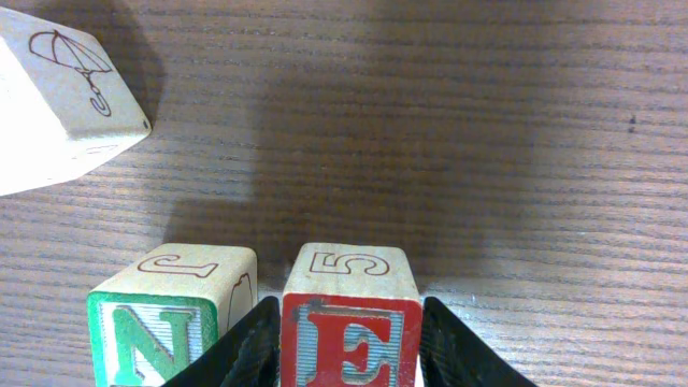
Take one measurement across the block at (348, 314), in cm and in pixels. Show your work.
True span ≈ 2.9 cm
Edges: (283, 314), (421, 314)
Apparent span = 421 - 283 = 138 px
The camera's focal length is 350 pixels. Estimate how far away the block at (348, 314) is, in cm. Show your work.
Distance = focal length · true span / apparent span = 350 · 2.9 / 138 = 7.4 cm
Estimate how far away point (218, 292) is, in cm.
7.7
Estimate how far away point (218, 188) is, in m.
0.100
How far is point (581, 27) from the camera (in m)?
0.087
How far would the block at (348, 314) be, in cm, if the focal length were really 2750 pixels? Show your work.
Distance = focal length · true span / apparent span = 2750 · 2.9 / 138 = 57.8 cm
